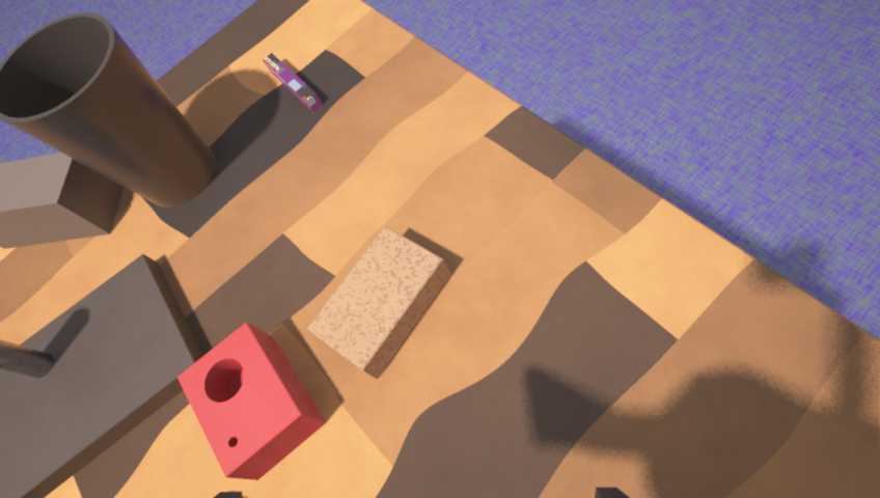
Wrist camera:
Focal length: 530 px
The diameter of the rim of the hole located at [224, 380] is 2.3 cm.
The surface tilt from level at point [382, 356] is 90 degrees.
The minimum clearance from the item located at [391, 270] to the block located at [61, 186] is 19.2 cm.
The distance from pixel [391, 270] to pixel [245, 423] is 10.5 cm.
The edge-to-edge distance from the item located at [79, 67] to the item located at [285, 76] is 7.1 cm.
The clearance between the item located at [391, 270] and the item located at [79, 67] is 14.7 cm.
